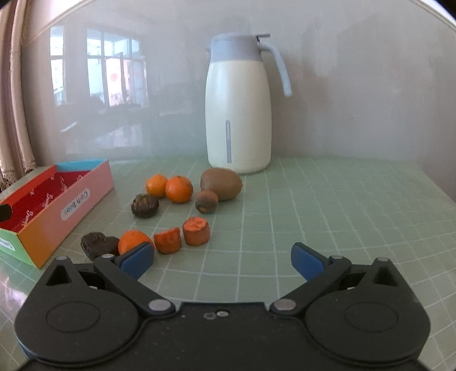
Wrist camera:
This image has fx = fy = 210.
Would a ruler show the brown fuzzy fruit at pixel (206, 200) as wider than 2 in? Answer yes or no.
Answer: no
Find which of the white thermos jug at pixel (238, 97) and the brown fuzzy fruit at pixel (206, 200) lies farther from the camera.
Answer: the white thermos jug
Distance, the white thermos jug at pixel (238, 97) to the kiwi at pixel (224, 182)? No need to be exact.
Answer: 6 in
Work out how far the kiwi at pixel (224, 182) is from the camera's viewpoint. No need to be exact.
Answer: 12 in
